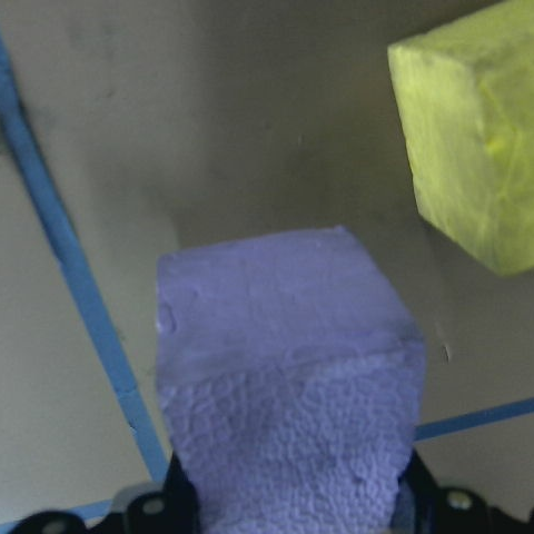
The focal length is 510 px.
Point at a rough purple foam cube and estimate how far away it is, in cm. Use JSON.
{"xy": [290, 367], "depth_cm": 11.2}
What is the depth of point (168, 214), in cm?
18.4
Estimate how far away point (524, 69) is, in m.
0.117
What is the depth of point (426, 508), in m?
0.108
